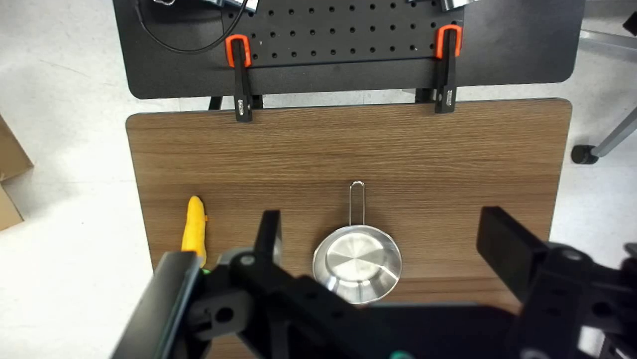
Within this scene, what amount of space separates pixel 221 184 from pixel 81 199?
103.7 cm

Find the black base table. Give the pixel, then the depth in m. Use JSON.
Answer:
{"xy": [343, 75], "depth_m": 0.477}

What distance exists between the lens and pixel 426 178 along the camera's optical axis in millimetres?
535

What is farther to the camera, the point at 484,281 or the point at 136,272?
the point at 136,272

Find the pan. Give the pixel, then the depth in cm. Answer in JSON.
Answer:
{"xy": [356, 264], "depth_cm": 58.4}

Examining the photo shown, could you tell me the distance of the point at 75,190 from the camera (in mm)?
1292

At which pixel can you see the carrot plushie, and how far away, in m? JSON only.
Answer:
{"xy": [194, 229], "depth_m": 0.523}

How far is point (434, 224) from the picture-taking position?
22.09 inches

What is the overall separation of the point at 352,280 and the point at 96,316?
1.348 meters

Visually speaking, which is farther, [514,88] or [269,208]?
[514,88]

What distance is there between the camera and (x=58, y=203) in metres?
1.311

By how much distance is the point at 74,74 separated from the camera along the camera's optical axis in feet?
3.809

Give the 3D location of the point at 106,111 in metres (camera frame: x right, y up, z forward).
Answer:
(-0.699, 0.225, 1.199)

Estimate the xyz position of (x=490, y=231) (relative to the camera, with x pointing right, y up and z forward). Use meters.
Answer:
(0.072, -0.021, 0.153)

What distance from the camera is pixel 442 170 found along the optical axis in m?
0.530

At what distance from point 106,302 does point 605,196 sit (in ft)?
6.144

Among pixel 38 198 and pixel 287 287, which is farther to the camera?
pixel 38 198

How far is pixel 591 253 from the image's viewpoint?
4.301ft

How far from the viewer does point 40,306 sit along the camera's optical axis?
57.73 inches

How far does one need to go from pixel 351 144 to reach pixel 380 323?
447mm
